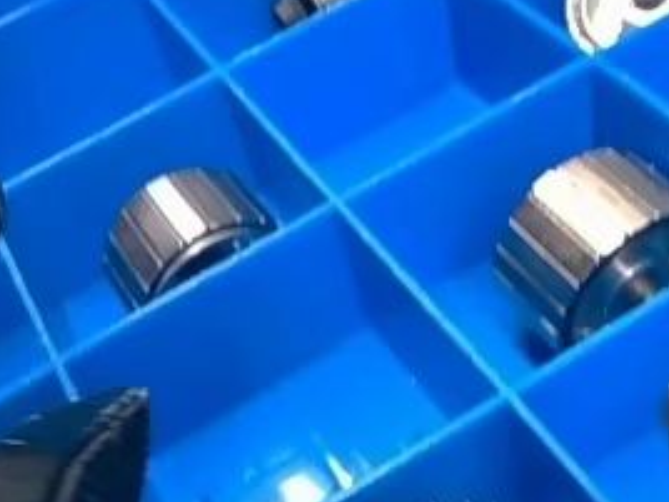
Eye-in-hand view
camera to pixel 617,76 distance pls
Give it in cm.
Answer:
18.9 centimeters.
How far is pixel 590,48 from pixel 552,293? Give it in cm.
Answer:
5.4 centimeters.
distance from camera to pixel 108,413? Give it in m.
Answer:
0.092 meters.
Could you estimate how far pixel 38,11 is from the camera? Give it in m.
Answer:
0.222 meters.
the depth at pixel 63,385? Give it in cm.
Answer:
16.6 centimeters.
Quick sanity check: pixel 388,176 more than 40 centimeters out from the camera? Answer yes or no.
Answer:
No.
